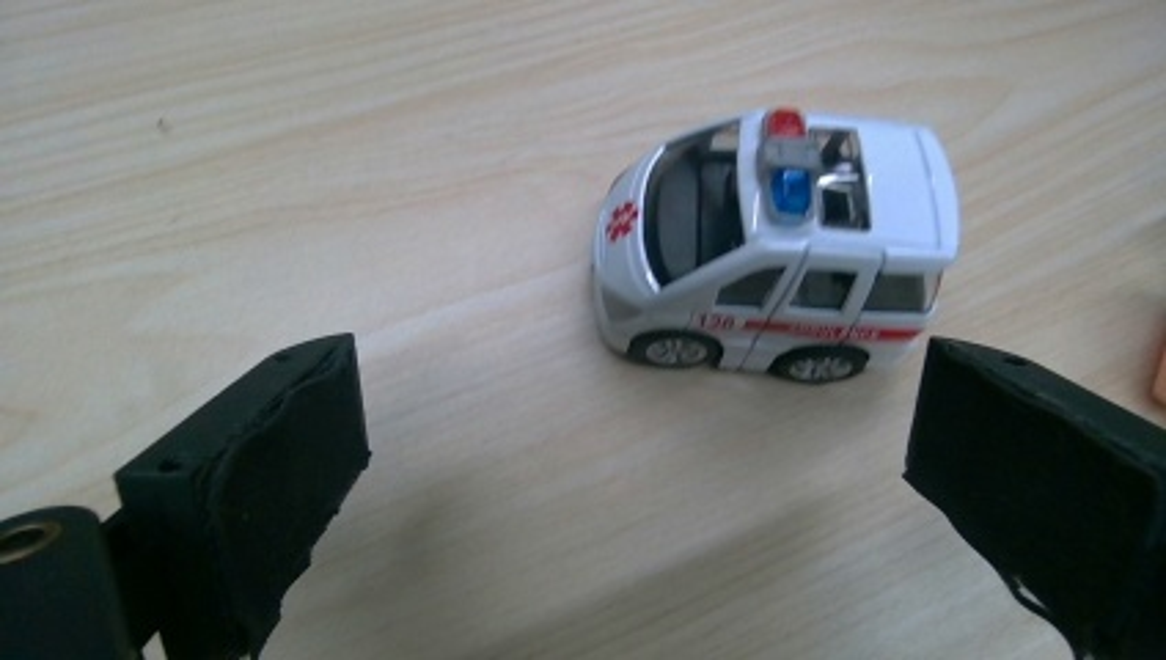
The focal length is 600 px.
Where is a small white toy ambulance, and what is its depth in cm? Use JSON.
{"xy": [779, 259], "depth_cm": 9.2}
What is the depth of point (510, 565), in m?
0.106
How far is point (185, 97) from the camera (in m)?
0.148
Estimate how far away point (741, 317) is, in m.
0.103
